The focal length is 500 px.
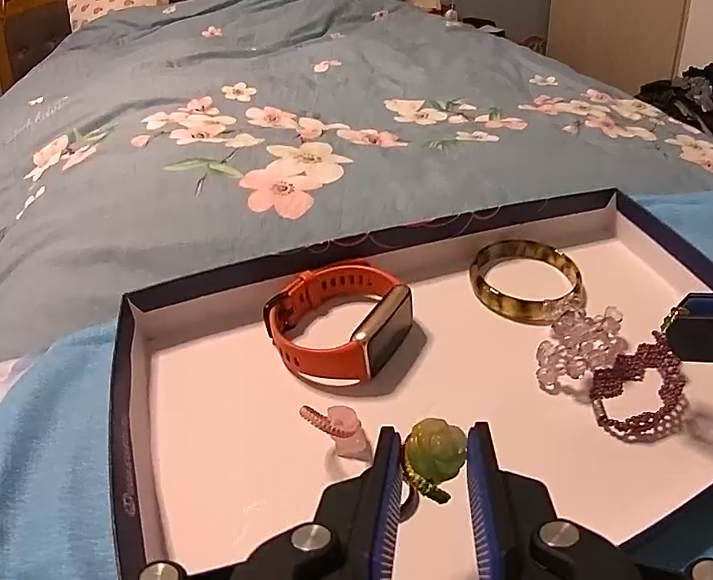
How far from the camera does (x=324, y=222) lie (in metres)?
0.45

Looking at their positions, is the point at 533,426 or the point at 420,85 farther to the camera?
the point at 420,85

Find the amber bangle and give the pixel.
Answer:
(527, 281)

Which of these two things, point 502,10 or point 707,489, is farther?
point 502,10

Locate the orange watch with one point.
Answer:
(341, 320)

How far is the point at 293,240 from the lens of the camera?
1.411 ft

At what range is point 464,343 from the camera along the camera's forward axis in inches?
9.12

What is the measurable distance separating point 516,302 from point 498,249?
0.168 feet

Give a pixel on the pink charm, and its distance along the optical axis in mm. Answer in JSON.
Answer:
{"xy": [341, 425], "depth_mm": 188}

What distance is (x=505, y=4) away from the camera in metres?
2.17

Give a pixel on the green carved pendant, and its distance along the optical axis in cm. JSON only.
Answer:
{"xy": [433, 450], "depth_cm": 11.6}

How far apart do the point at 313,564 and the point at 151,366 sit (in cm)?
18.4

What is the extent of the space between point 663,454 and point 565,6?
259.6 centimetres

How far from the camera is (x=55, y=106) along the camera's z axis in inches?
33.64

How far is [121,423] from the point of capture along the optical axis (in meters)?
0.18

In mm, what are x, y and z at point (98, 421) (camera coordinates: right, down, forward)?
(-122, 59, 207)

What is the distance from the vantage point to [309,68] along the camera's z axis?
1.01 metres

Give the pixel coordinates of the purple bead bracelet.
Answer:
[640, 390]

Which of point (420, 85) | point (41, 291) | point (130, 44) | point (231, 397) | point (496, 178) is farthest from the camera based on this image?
point (130, 44)

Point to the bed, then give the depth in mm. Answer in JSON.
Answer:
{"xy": [280, 112], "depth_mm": 727}

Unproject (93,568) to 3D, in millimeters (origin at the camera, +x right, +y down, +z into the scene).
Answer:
(-105, 102, 150)

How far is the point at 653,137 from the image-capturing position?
2.227 feet

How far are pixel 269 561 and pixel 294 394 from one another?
0.14 m
